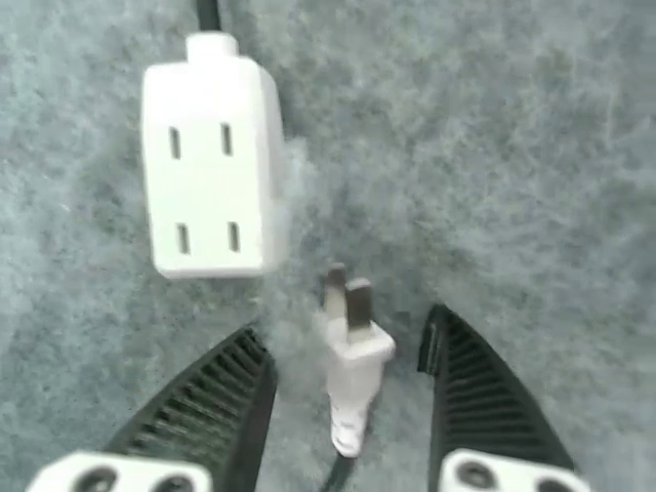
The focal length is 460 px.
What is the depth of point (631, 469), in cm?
11.9
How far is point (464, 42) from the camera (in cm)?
11.2
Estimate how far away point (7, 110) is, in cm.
13.0
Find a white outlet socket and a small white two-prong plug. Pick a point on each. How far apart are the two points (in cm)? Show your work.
White outlet socket: at (211, 155), depth ≈ 10.4 cm
Small white two-prong plug: at (352, 361), depth ≈ 11.1 cm
Difference across the image ≈ 5.8 cm
Depth difference = 11.1 - 10.4 = 0.7 cm
Distance = √(difference across the image² + depth difference²) = √(5.8² + 0.7²) = 5.8 cm
